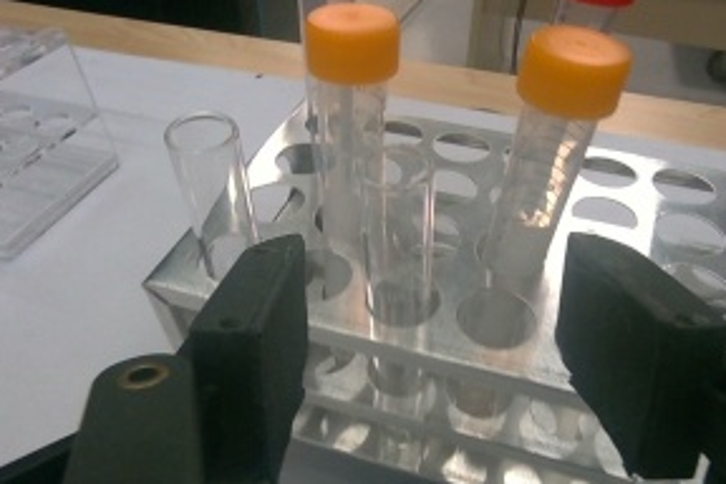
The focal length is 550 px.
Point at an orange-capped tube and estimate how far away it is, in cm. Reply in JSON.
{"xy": [576, 64], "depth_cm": 10.3}
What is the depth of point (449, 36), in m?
2.149
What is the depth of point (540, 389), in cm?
12.1
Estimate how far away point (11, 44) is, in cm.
24.5
